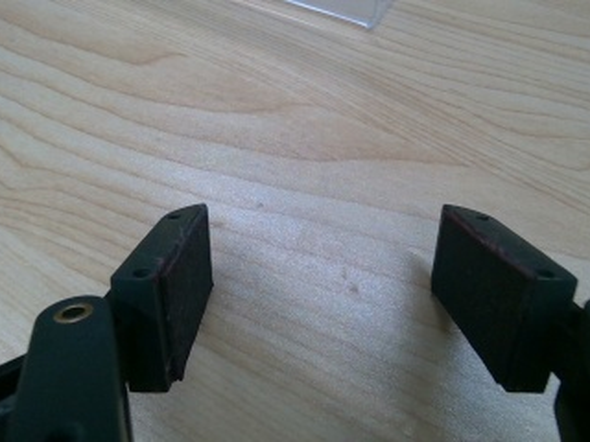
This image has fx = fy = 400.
z offset the point at <295, 93> from the point at <362, 203> - 21 mm
viewer distance to the point at <0, 328> - 101 mm
camera-nearest of the point at <413, 325> and the point at <329, 104> - the point at <413, 325>
estimated depth of the point at <345, 269> - 110 mm
the point at <340, 277> camera depth - 109 mm
